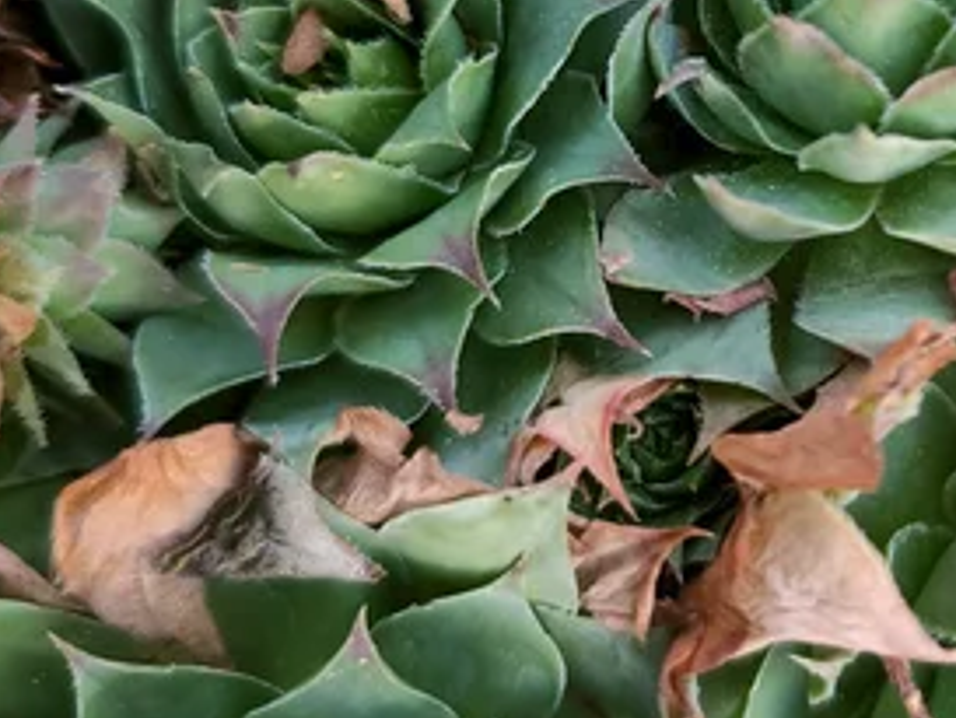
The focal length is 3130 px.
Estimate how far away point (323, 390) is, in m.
0.316
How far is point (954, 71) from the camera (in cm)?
30.5
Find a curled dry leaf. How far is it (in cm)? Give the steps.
Location: (187, 534)
Endpoints: (54, 551), (320, 516)
Size in the image = sqrt((320 - 54)^2 + (551 - 516)^2) = 268 px
Physical size ≈ 2.6 cm
Distance from the camera = focal length * physical size / size in the image = 3130 * 2.6 / 268 = 30.4 cm
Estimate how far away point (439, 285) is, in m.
0.312
